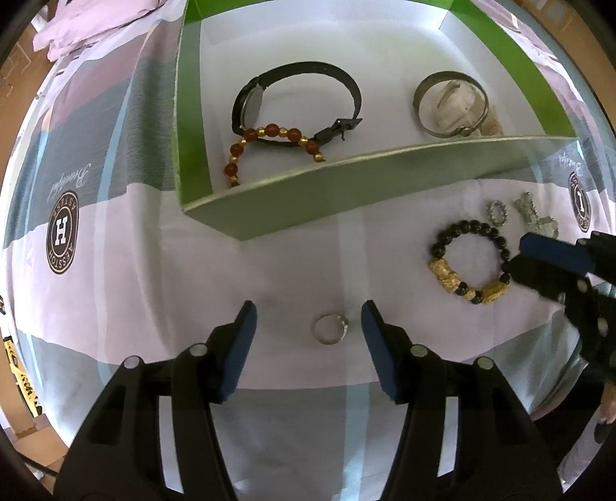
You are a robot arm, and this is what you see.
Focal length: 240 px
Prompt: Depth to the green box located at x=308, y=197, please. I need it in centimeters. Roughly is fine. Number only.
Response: 9

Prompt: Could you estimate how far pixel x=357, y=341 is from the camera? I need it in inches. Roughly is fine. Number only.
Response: 5

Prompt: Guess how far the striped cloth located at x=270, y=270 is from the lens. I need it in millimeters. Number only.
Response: 134

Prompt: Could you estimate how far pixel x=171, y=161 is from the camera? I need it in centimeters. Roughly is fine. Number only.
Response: 14

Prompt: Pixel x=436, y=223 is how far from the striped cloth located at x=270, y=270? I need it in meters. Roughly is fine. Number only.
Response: 0.11

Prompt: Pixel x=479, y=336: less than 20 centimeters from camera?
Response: Yes

